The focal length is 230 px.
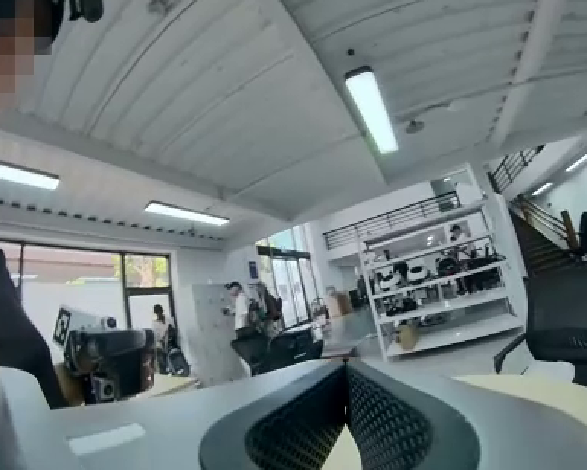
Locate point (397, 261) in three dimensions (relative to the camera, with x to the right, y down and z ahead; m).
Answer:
(1.410, 0.366, 2.896)

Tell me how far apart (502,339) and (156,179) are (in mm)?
4530

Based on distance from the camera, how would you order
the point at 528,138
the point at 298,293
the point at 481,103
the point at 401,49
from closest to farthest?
the point at 401,49
the point at 481,103
the point at 528,138
the point at 298,293

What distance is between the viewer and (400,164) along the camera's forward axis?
3248 millimetres

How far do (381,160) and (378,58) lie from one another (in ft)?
5.723

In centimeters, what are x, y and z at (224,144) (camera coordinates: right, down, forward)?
(-73.3, -93.5, 234.4)

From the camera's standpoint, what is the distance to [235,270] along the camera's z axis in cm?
548.5

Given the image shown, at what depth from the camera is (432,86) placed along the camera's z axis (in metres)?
1.772

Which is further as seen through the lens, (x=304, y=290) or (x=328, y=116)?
(x=304, y=290)

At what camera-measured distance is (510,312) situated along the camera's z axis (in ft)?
7.585

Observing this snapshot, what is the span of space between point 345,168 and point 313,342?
2489 mm

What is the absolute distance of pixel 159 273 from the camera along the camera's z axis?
4.247 metres

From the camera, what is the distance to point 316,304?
6333 mm

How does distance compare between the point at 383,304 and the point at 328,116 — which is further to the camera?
the point at 383,304

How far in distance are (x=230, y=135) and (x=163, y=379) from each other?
7.720 ft

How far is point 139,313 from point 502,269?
19.294 ft

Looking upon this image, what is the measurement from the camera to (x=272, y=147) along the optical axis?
2522 mm

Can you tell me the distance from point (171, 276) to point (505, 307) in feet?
19.981

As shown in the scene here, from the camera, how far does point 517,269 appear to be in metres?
2.189

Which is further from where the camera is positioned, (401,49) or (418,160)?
(418,160)

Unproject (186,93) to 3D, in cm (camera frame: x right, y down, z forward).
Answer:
(-88.7, -110.5, 166.4)

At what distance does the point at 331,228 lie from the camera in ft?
21.007

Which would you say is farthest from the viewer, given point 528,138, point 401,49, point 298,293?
point 298,293
